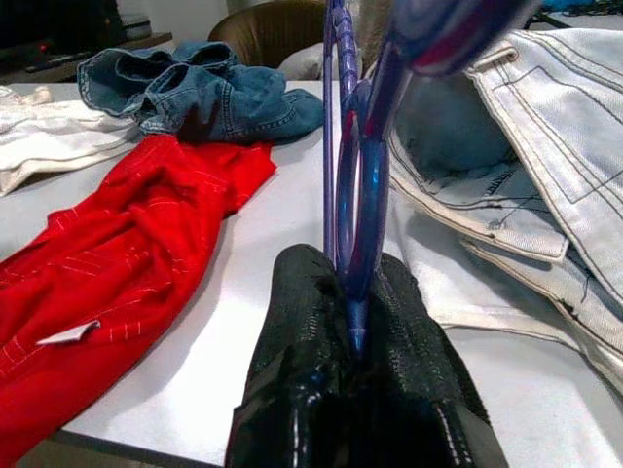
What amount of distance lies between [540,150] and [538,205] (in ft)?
0.106

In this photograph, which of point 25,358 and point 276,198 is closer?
point 25,358

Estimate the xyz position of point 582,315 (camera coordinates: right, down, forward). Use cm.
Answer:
(15.1, 4.8, 21.4)

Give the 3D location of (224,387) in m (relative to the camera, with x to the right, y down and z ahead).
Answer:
(-0.049, 0.092, 0.225)

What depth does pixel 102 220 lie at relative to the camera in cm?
32.0

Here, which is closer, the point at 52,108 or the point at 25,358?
the point at 25,358

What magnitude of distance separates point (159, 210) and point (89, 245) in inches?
2.34

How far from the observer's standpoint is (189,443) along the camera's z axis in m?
0.201

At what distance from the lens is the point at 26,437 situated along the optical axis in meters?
0.199

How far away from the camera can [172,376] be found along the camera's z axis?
0.233 metres

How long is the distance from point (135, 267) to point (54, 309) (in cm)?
5.5

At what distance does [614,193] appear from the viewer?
0.215 m

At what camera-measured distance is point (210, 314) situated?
27.1 cm

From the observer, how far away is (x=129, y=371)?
23.8 cm

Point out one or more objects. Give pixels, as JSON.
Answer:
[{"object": "purple bars", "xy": [354, 185]}]

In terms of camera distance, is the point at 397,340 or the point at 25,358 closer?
the point at 397,340

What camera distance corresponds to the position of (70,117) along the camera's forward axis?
1.832ft

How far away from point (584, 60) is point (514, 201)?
0.092m
